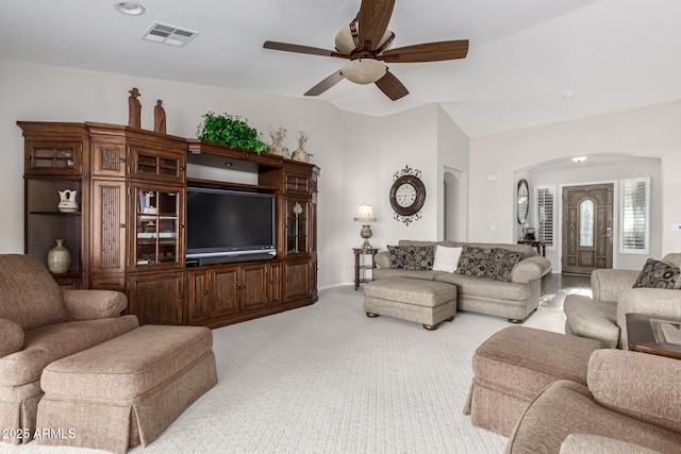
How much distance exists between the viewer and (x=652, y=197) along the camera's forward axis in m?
6.93

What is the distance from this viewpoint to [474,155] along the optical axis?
6.85 metres

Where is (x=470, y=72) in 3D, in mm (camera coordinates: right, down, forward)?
(1796, -2126, 4797)

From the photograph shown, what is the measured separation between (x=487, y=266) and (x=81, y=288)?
4330 millimetres

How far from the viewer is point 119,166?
10.1 ft

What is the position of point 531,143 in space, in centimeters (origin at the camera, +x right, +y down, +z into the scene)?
(340, -150, 619)

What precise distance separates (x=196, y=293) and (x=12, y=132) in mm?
2283

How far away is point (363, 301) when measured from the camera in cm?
468

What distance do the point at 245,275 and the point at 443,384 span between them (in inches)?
97.0

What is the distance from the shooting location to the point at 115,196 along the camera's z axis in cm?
309

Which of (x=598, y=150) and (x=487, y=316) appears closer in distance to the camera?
(x=487, y=316)

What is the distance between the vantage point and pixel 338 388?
2.38m

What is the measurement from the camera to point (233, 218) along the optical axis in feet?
13.3

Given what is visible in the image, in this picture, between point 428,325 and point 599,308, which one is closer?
point 599,308

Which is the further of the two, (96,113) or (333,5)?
(96,113)

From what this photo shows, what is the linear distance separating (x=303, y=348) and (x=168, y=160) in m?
2.23

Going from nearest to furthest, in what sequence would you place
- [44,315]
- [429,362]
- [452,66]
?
1. [44,315]
2. [429,362]
3. [452,66]

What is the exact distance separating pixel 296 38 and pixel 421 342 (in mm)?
3200

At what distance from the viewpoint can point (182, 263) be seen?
3.46m

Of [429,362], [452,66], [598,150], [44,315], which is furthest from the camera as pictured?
[598,150]

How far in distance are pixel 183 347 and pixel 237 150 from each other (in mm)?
2413

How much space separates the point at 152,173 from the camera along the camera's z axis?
129 inches

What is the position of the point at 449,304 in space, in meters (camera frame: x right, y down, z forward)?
(1.23, 0.88, 3.93)
